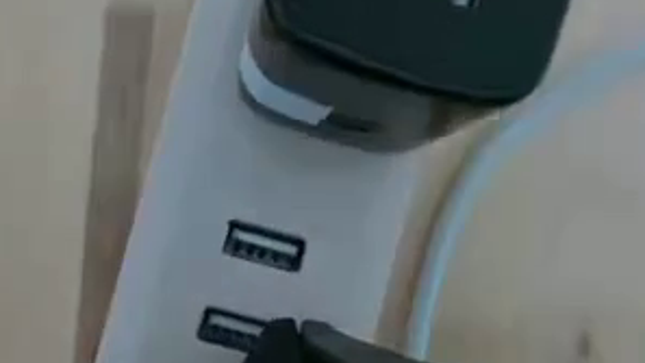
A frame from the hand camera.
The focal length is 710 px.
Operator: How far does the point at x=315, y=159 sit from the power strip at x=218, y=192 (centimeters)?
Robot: around 1.7 cm
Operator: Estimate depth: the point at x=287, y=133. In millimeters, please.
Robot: around 115 mm
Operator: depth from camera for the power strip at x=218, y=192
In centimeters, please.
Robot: around 11.2 cm
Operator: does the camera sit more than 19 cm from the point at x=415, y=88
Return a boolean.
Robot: false
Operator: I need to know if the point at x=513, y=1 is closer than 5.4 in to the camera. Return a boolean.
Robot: true
